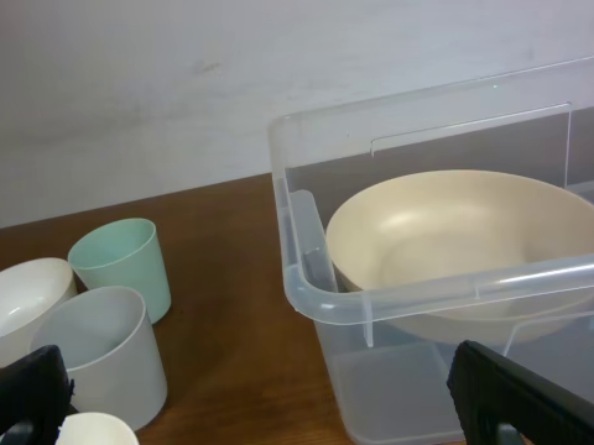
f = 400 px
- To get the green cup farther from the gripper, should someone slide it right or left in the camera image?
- Left
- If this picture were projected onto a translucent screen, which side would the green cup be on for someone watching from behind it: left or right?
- Right
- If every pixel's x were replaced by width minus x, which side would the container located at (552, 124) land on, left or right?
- Left
